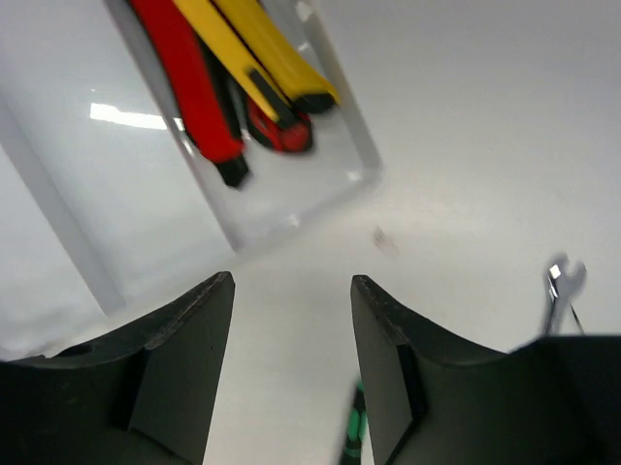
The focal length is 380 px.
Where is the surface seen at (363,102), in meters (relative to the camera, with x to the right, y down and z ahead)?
(0.037, -0.088, 0.245)

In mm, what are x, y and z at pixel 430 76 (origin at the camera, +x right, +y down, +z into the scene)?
(82, -107, 248)

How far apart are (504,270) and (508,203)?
0.161 feet

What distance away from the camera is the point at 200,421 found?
10.6 cm

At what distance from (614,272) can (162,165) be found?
339mm

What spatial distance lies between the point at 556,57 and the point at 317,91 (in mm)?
180

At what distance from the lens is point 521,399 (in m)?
0.041

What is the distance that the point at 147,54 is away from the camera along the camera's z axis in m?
0.218

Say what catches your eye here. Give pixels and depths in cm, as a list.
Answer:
- screwdriver handle [354, 427]: 27.3 cm
- red utility knife [193, 92]: 20.6 cm
- translucent white tray [146, 199]: 23.0 cm

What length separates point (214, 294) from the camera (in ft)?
0.400

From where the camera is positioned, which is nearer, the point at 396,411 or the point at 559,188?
the point at 396,411

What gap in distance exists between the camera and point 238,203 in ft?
0.788

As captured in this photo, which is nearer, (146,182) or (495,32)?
(146,182)

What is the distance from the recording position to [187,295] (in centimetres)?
11.4

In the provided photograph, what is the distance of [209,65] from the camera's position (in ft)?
0.668

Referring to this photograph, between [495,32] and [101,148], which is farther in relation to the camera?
[495,32]

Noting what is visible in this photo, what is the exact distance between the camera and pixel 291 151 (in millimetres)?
229

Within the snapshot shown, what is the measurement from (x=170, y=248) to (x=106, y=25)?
0.434 feet
